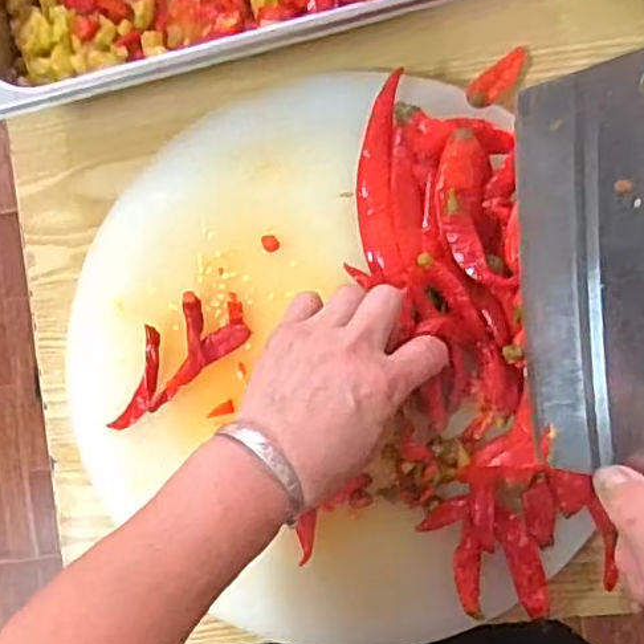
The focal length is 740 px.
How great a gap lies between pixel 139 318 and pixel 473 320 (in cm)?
21.5

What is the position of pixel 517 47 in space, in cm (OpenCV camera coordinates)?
(12.3, -17.1, 50.3)

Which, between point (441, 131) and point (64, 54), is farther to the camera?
point (64, 54)

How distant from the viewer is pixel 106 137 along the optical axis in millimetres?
527

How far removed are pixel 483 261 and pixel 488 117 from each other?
0.090 meters

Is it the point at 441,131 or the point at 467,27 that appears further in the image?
the point at 467,27

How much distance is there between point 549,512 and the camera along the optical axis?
45.7 cm

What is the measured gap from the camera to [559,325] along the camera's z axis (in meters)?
0.388

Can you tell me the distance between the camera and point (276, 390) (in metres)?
0.395

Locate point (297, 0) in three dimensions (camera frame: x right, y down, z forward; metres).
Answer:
(-0.017, -0.194, 0.481)

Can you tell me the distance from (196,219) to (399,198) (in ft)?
0.432

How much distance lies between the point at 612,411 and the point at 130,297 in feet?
0.997

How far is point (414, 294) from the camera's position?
1.528ft

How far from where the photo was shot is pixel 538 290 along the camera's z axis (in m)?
0.397

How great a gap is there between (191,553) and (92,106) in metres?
0.335

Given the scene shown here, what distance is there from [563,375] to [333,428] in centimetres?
12.2

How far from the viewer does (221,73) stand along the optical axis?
1.684 feet

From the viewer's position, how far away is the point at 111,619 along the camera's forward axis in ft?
0.993

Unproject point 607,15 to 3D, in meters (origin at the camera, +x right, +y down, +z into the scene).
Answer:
(0.176, -0.187, 0.498)

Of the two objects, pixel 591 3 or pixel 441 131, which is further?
pixel 591 3

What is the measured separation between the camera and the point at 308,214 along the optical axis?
1.599 ft
